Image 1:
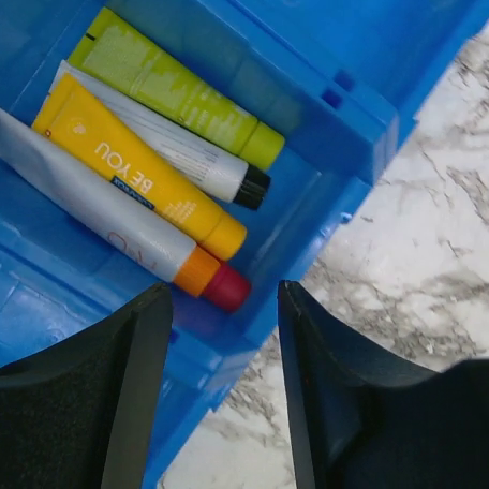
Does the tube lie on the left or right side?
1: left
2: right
1

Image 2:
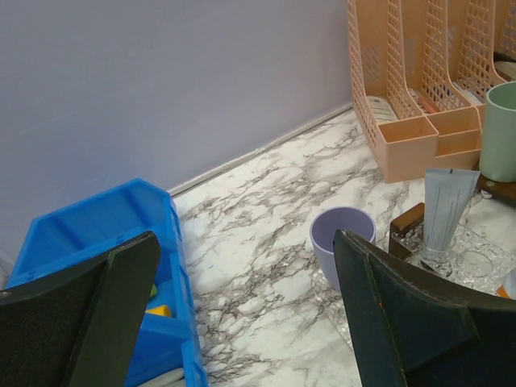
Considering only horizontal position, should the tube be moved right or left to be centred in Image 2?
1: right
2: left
2

